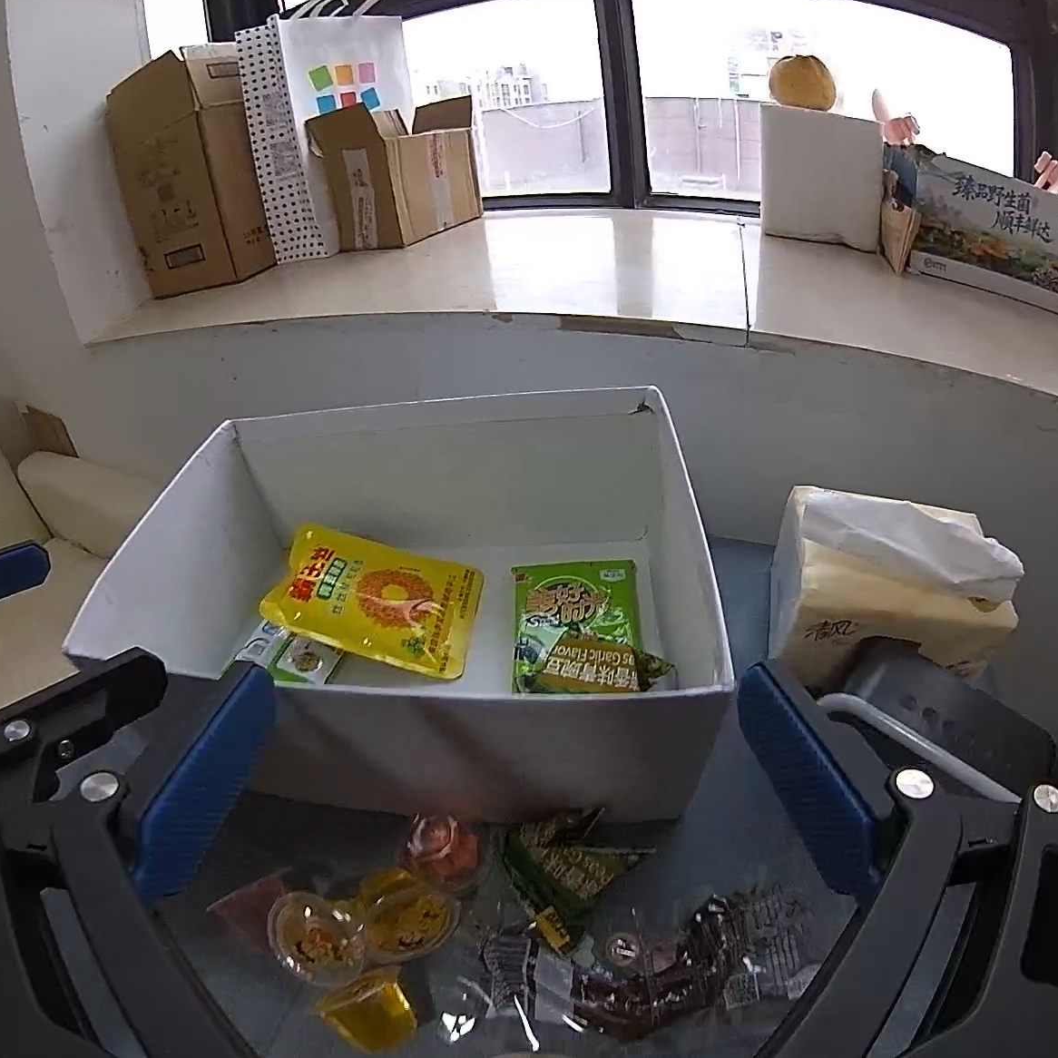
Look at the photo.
<question>To decrease the gap between the tissue pack and the yellow snack pouch by moving only the tissue pack, do I sweep it left or right in the image?</question>
<answer>left</answer>
<question>Going to the tissue pack after the green packet at pixel [565, 862], would the gripper head right or left?</question>
<answer>right</answer>
<question>Moving the tissue pack and the yellow snack pouch only sideways so that one eclipses the other as seen from the camera, which gets eclipsed, the yellow snack pouch or the tissue pack?</question>
<answer>the yellow snack pouch</answer>
<question>Printed on a clear overhead transparency and flipped over, which side of the yellow snack pouch would the green packet at pixel [565, 862] show up on, right or left?</question>
<answer>left</answer>
<question>Consider two claims. First: the tissue pack is farther from the lens than the yellow snack pouch. Second: the yellow snack pouch is farther from the lens than the tissue pack. Which one is correct, the first claim or the second claim?</question>
<answer>the second claim</answer>
